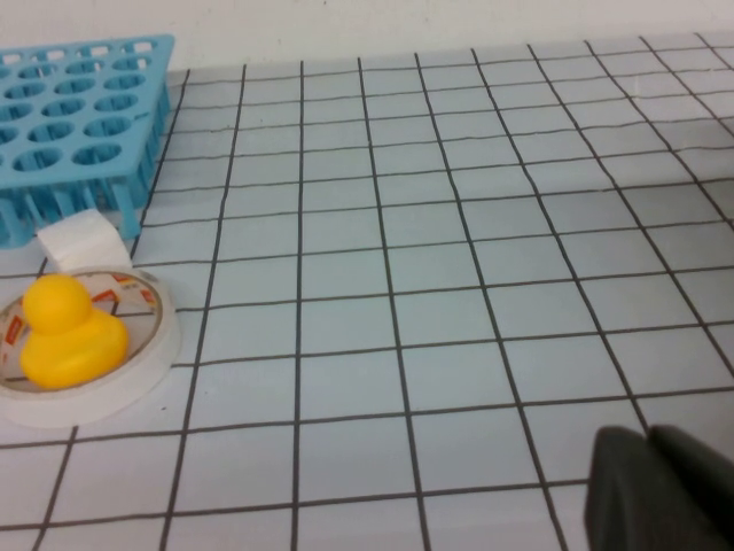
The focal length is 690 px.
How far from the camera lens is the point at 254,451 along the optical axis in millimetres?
282

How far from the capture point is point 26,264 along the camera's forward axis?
37.7 cm

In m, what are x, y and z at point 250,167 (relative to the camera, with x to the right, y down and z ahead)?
(-0.068, -0.075, 0.446)

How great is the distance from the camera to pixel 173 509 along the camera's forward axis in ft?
0.865

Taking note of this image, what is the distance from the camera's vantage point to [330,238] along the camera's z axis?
387mm

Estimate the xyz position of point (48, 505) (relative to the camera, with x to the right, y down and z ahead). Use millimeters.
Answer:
(-117, 85, 266)

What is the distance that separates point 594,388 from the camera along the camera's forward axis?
11.85 inches

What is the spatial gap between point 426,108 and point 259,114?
11.9 cm

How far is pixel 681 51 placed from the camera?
1.819 ft

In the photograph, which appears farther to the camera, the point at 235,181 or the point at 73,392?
the point at 235,181

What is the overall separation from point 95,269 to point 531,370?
0.217m

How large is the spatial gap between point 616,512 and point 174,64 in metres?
0.538

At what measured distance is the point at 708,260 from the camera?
1.190ft

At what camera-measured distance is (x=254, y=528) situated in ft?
0.842

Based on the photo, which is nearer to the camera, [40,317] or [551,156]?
[40,317]

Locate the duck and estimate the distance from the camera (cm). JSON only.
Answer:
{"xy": [65, 332], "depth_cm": 29.9}

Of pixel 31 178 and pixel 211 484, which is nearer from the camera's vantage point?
pixel 211 484

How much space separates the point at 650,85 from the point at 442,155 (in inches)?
7.16
